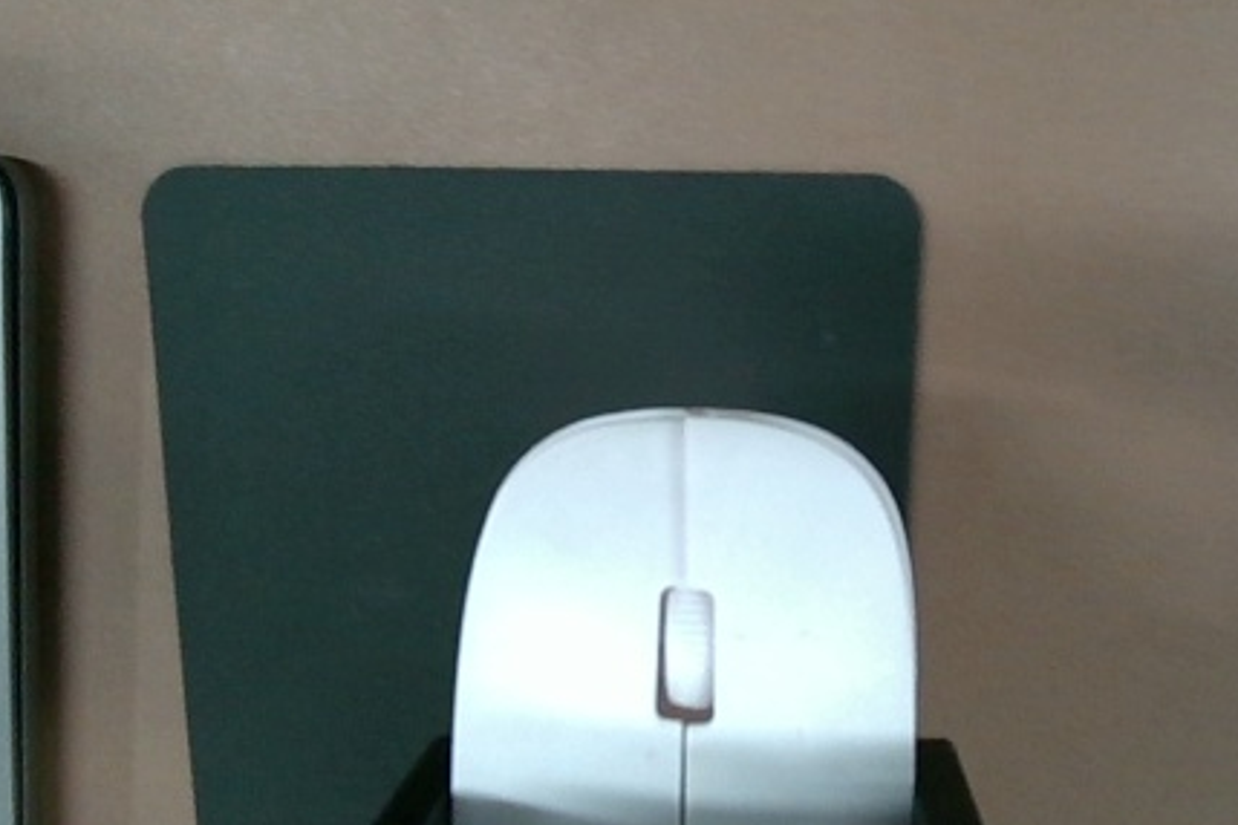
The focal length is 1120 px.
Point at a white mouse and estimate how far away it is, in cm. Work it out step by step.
Pixel: (688, 662)
Edge pixels: (454, 748), (913, 748)
Size in pixels = 913 - 454 = 459 px
Actual size ≈ 5.5 cm
Depth = focal length · actual size / size in pixels = 1120 · 5.5 / 459 = 13.4 cm
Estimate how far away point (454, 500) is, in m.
0.24
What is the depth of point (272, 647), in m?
0.25
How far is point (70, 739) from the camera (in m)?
0.26
